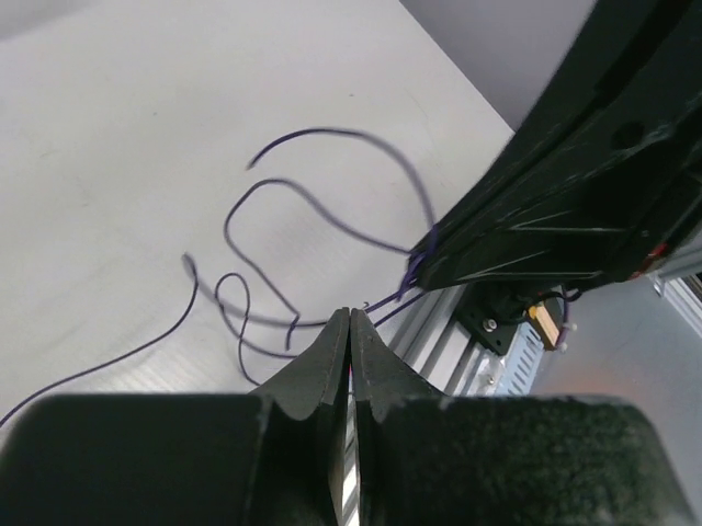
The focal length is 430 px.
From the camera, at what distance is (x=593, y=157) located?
0.139 meters

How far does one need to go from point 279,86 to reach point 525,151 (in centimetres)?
33.2

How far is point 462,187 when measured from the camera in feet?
1.684

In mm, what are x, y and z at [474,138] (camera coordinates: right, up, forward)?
(159, 173, 565)

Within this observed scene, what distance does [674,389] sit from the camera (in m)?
0.591

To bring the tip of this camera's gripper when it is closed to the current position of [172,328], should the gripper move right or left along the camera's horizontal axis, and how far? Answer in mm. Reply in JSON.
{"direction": "left", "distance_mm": 120}

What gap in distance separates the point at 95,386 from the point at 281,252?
0.526ft

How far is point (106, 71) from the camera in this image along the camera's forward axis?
33.2cm

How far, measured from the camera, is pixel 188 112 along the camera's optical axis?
0.357m

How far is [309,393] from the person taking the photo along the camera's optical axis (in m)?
0.077

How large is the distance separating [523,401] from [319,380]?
5.7 cm

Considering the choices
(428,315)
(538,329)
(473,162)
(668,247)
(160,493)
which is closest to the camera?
(160,493)

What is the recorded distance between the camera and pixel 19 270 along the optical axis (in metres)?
0.255

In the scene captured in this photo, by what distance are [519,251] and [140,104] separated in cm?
31.4

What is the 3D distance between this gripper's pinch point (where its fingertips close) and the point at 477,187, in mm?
67

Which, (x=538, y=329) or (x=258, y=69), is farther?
(x=538, y=329)

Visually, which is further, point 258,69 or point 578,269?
point 258,69

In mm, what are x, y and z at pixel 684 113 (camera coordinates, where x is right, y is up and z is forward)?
(99, 47, 127)

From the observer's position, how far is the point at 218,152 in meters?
0.357

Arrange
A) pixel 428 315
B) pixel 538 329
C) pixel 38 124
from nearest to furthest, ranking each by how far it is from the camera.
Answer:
1. pixel 38 124
2. pixel 428 315
3. pixel 538 329

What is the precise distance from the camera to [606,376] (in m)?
0.521

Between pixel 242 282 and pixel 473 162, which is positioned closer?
pixel 242 282

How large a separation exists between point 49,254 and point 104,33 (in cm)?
19.8

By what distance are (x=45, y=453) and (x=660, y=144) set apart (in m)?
0.177

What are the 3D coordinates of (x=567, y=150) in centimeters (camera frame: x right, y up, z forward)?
(7.2, 4.0, 14.3)

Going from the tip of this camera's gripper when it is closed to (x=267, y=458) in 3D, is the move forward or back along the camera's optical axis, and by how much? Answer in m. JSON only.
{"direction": "back", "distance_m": 0.114}

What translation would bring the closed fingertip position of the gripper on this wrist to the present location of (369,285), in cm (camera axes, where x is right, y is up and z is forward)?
(1.5, 0.3, 23.8)
